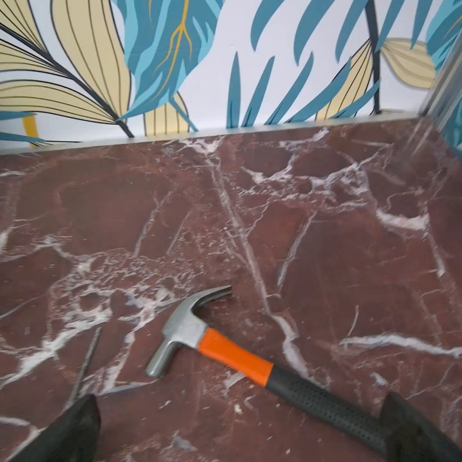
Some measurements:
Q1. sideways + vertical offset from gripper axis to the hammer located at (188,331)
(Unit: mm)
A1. left 51 millimeters, then down 103 millimeters

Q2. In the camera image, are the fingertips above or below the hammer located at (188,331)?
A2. below

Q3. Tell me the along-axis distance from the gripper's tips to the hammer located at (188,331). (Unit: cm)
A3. 14.8 centimeters

